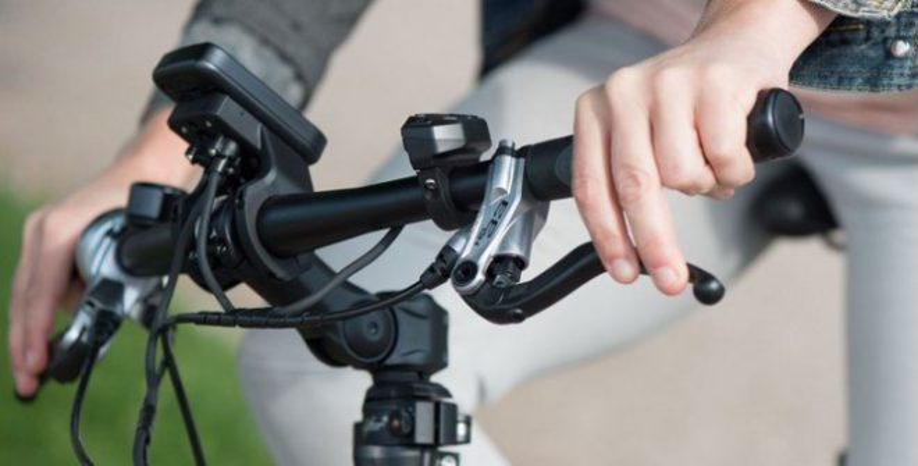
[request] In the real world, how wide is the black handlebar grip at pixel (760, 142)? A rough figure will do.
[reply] 3 cm
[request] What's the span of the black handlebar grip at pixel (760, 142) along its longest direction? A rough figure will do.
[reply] 13 cm
